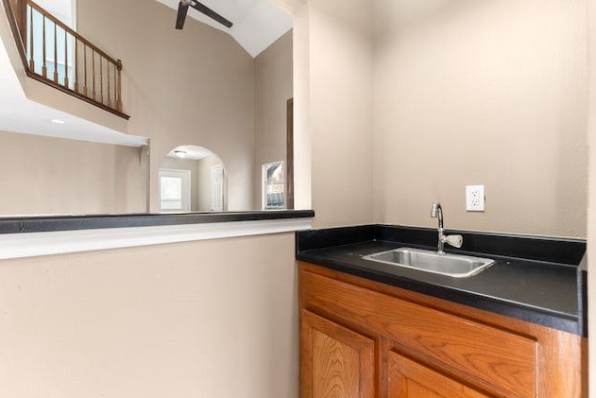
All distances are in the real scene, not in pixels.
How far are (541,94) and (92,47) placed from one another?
4.47 meters

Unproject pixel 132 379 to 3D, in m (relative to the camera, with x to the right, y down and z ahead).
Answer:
(-0.51, 0.55, 0.87)

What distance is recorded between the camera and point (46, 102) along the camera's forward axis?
2799 millimetres

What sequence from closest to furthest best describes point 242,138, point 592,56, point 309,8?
point 592,56 < point 309,8 < point 242,138

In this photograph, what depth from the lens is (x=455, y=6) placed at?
4.19 ft

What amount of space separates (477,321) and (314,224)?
0.75 metres

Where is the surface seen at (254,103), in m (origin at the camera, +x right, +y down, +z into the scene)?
(-0.78, -1.71, 5.09)

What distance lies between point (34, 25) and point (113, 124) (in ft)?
3.89

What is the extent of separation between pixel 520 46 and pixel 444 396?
4.10 ft

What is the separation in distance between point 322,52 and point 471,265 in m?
1.14

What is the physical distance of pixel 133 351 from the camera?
0.87m

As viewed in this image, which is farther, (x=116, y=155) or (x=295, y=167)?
(x=116, y=155)

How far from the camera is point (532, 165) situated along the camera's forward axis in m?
1.06

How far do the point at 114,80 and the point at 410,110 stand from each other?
4.12m

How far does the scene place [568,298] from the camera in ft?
2.19

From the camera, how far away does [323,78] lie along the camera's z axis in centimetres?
135

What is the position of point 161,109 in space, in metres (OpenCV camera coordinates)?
(-2.04, -1.34, 4.26)

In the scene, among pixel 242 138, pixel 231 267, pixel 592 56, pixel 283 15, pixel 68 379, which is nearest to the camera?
pixel 592 56

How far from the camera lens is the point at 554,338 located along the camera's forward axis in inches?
23.3

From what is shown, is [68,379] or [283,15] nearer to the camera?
[68,379]

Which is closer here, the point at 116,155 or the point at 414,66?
the point at 414,66

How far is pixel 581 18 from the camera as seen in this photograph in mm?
959

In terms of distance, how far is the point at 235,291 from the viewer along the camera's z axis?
1.09 metres
